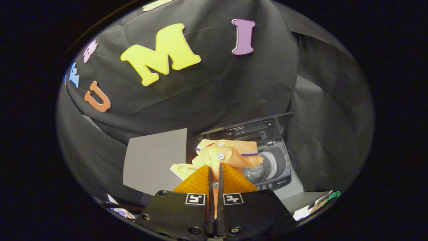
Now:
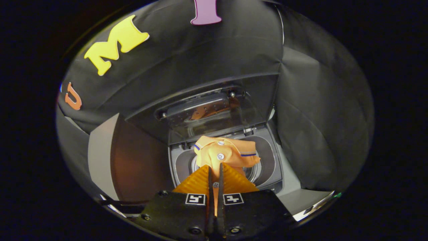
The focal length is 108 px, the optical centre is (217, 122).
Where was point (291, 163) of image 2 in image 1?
[295, 169]
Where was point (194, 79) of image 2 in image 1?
[227, 100]
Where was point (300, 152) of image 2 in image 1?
[303, 160]
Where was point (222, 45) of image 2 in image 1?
[252, 74]
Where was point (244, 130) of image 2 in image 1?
[268, 142]
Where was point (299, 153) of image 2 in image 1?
[302, 160]
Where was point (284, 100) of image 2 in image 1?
[293, 119]
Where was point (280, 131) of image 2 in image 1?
[288, 144]
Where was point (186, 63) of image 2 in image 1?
[223, 87]
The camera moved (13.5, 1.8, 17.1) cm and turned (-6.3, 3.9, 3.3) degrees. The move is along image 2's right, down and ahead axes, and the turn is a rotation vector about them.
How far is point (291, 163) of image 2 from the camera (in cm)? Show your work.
Match in image 1: (295, 169)
Lens distortion: too large to triangulate
Depth ~ 69.9 cm
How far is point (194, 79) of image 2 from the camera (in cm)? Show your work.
Match in image 1: (227, 100)
Lens distortion: too large to triangulate
Depth ~ 56.4 cm
